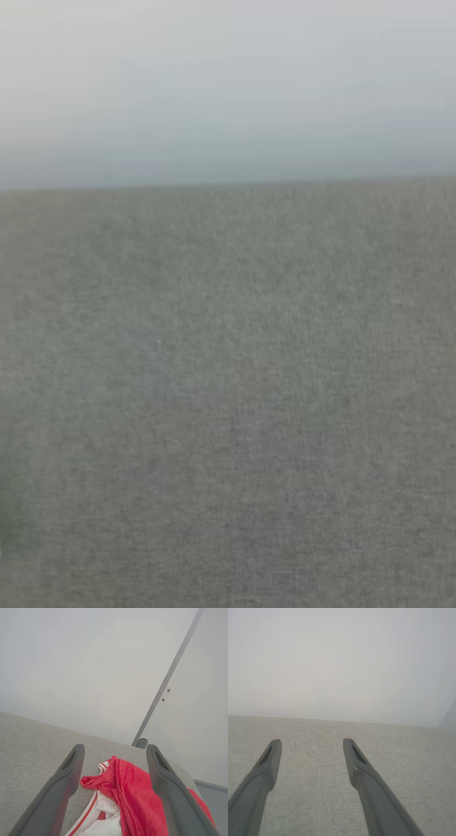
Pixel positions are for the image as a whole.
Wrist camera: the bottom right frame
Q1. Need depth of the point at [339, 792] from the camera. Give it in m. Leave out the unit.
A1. 0.229

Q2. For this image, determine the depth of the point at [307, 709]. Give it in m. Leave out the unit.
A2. 0.572

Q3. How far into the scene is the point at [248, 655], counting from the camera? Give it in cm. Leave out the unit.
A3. 42.2

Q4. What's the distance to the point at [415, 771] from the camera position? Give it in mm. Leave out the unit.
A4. 297

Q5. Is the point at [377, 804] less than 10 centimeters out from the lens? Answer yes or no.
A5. yes

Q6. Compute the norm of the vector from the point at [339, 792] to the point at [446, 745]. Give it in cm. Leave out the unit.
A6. 29.4

